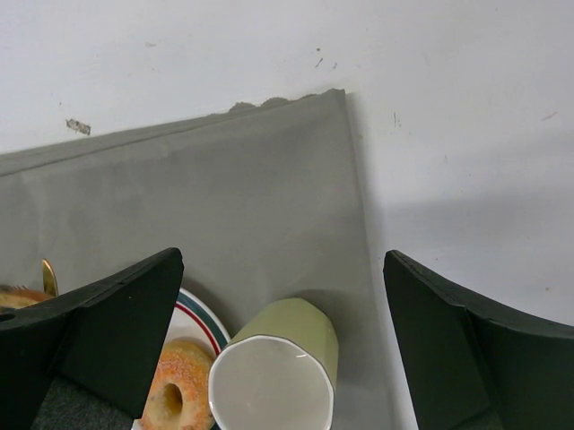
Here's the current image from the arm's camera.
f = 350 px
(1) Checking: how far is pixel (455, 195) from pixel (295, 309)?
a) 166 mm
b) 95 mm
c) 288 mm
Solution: a
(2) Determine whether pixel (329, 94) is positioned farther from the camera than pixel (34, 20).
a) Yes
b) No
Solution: b
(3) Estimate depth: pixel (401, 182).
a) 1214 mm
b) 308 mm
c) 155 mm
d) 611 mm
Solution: b
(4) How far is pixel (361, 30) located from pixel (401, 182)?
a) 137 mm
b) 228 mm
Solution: a
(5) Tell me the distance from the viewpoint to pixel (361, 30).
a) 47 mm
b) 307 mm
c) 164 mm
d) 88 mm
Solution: b
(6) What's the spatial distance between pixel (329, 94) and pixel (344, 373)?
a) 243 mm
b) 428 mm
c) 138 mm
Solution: a
